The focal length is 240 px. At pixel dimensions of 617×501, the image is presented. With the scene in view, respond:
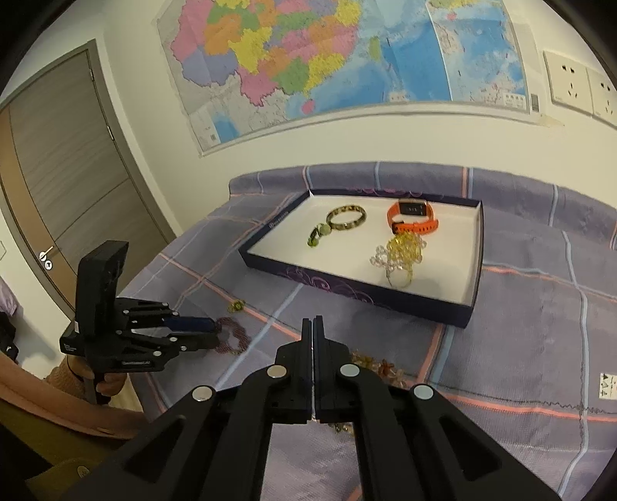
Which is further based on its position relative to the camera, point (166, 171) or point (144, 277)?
point (166, 171)

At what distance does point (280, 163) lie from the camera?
0.555 metres

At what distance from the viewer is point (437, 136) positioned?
305 millimetres

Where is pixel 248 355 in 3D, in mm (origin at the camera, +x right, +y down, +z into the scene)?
(-63, 91, 223)

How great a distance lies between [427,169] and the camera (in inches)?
13.48

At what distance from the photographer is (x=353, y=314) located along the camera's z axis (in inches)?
8.92

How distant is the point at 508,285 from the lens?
180 millimetres

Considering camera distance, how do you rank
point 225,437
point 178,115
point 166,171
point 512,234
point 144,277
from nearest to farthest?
point 225,437
point 512,234
point 144,277
point 178,115
point 166,171

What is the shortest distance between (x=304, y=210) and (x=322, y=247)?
116mm

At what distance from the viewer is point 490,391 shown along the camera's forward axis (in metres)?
0.121

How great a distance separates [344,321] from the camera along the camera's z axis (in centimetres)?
22.4

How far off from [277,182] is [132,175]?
3.808ft

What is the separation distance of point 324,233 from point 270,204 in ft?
0.659

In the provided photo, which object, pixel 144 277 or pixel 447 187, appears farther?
pixel 144 277

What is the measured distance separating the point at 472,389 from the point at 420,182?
336 millimetres

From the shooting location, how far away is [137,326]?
0.208 m

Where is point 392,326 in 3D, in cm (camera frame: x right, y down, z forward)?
(7.6, 5.5, 20.2)
